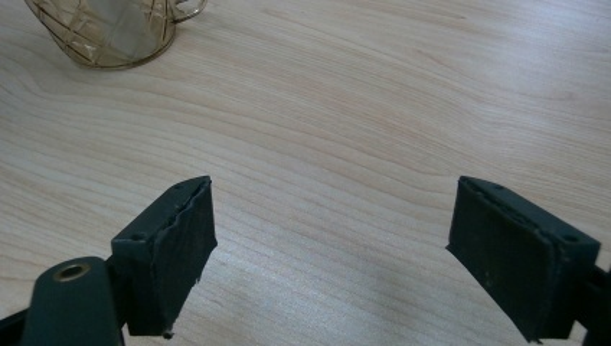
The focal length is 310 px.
> Looking at this photo, what's the depth of the cup near (107,33)? Report lengths in millimetres. Answer in a sentence.
The distance between the camera and the cup near (107,33) comes out to 173 mm.
> Is the surface at (371,251) farther from the camera than the surface at (555,152)?
no
> In this picture, how far from the camera is the surface at (571,294)? Report lengths in millimetres. Answer in a sentence.
The surface at (571,294) lies at roughly 63 mm from the camera.
